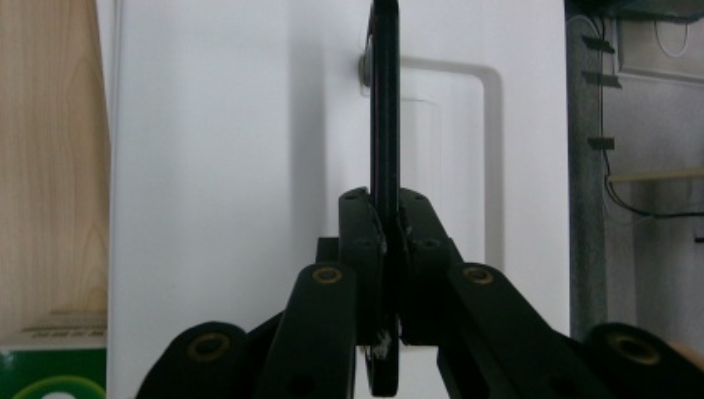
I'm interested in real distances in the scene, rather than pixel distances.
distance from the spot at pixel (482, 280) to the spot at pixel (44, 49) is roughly 0.3 metres
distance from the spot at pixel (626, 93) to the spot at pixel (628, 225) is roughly 0.5 metres
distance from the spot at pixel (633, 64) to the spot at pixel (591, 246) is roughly 0.7 metres
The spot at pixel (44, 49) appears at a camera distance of 0.3 metres.
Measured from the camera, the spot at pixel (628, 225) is 1.3 metres away.
